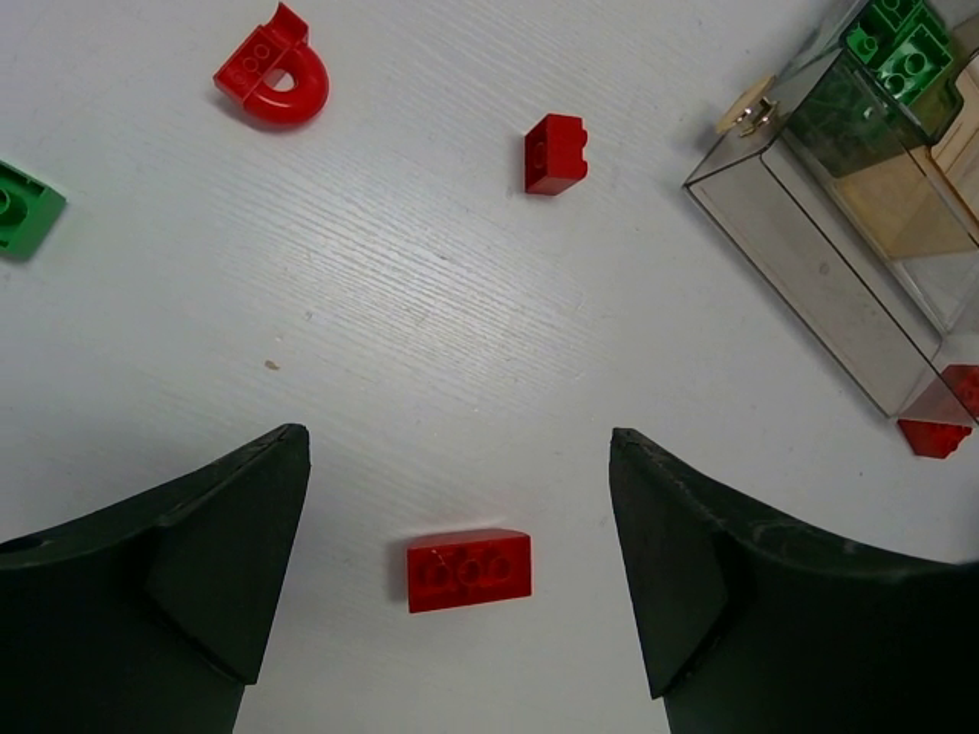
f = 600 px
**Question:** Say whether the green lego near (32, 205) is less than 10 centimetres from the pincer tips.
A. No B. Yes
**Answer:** A.

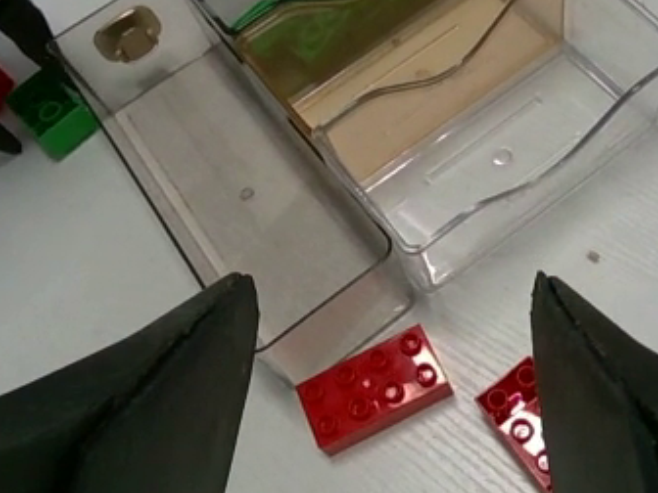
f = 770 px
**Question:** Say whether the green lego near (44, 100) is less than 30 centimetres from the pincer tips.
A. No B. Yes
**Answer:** A.

